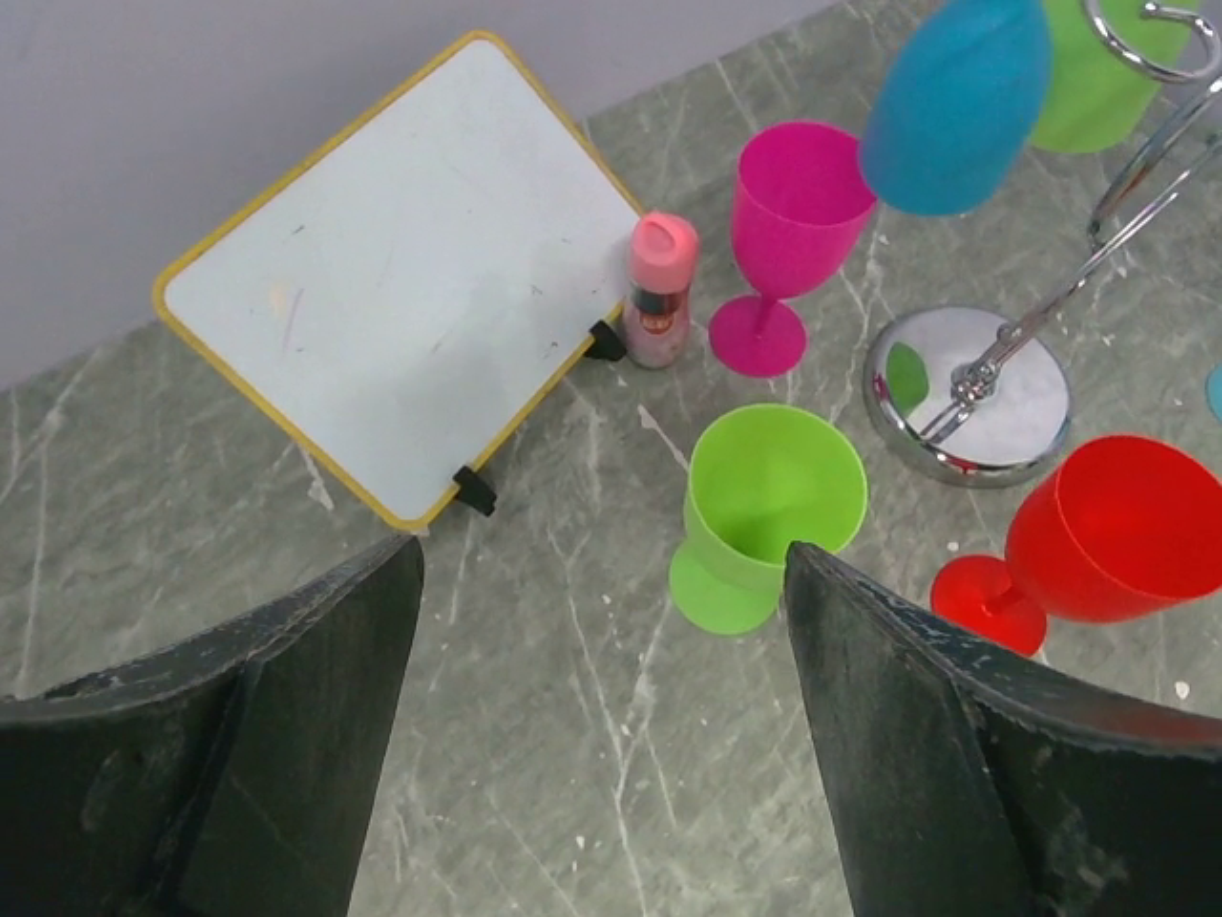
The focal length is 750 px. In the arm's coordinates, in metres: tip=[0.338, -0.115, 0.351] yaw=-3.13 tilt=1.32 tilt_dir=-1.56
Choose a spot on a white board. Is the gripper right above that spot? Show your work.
White board: pixel (405, 295)
Going straight down, the gripper lands at: (618, 737)
Gap right in the picture ≈ -0.140 m
Gap up in the picture ≈ 0.260 m
Picture right, in the arm's axes = (cos(yaw), sin(yaw)) = (cos(-3.13), sin(-3.13)) = (-1.000, -0.012)
Picture up, in the arm's axes = (-sin(yaw), cos(yaw)) = (0.012, -1.000)
Move = gap right * picture right + gap up * picture up = -0.140 * (-1.000, -0.012) + 0.260 * (0.012, -1.000) = (0.143, -0.258) m
New position = tip + move = (0.338, -0.115) + (0.143, -0.258) = (0.481, -0.373) m
Distance to move = sqrt(0.143^2 + (-0.258)^2) = 0.295 m
Lined up (within 0.02 m)? 0.295 >= 0.02, so no
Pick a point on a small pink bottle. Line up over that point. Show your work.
Small pink bottle: pixel (663, 249)
Going straight down, the gripper lands at: (618, 737)
Gap right in the picture ≈ 0.026 m
Gap up in the picture ≈ 0.268 m
Picture right, in the arm's axes = (cos(yaw), sin(yaw)) = (cos(-3.13), sin(-3.13)) = (-1.000, -0.012)
Picture up, in the arm's axes = (-sin(yaw), cos(yaw)) = (0.012, -1.000)
Move = gap right * picture right + gap up * picture up = 0.026 * (-1.000, -0.012) + 0.268 * (0.012, -1.000) = (-0.023, -0.268) m
New position = tip + move = (0.338, -0.115) + (-0.023, -0.268) = (0.315, -0.383) m
Distance to move = sqrt((-0.023)^2 + (-0.268)^2) = 0.269 m
Lined up to begin with (within 0.02 m)? 0.269 >= 0.02, so no
